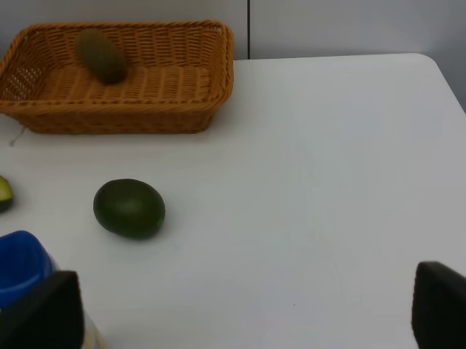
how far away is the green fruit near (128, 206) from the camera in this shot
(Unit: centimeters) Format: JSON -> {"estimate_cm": 42.7}
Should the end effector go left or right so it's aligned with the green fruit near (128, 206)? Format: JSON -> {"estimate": "left"}
